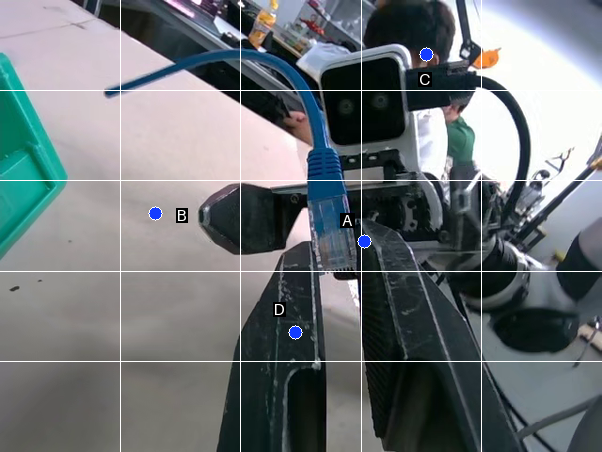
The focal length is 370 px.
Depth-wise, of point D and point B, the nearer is point D.
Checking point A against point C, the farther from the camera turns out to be point C.
